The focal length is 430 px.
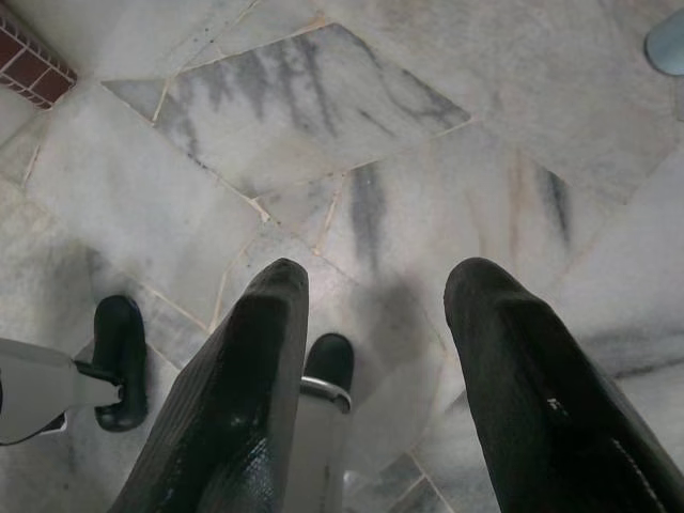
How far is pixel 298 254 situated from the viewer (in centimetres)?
65.7

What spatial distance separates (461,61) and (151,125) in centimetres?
50.0

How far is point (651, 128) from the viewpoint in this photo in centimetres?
66.0

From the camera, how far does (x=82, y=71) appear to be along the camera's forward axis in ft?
2.277

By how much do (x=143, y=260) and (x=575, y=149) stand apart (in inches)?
27.03

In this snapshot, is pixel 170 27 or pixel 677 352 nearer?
pixel 677 352

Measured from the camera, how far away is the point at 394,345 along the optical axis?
2.103 feet

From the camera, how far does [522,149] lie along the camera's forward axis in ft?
2.166

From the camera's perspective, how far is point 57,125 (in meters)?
0.688

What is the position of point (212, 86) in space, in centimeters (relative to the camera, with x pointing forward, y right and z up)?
(68.6, -20.7, 26.4)

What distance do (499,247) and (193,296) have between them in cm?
46.9

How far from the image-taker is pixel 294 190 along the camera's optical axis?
66.7 centimetres

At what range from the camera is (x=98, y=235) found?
26.46 inches

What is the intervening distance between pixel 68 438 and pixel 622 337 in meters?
0.839

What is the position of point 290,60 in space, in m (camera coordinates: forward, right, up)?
(0.685, -0.083, 0.305)

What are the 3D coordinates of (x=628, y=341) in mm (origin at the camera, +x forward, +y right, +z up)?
(634, 423, -132)

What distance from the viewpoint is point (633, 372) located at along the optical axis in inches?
24.82

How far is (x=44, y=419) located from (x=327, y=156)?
0.481 m

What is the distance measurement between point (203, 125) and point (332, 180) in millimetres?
224

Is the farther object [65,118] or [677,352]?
[65,118]
